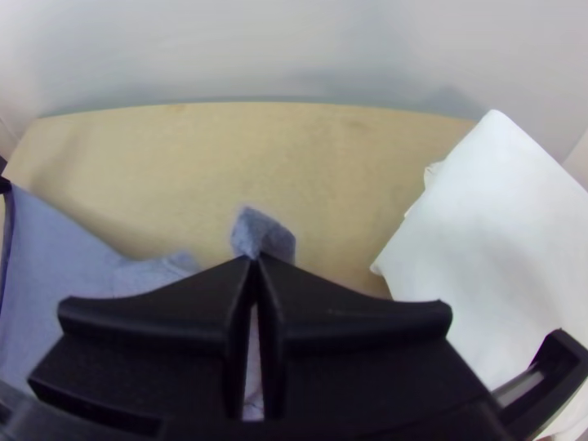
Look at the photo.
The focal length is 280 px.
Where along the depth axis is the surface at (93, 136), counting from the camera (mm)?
434 mm
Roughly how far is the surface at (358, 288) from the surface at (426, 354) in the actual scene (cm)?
24.7 cm
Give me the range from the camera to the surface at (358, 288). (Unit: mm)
280 mm
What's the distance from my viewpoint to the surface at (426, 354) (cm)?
4.1 cm
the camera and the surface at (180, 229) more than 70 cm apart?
no
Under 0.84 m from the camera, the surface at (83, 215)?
yes
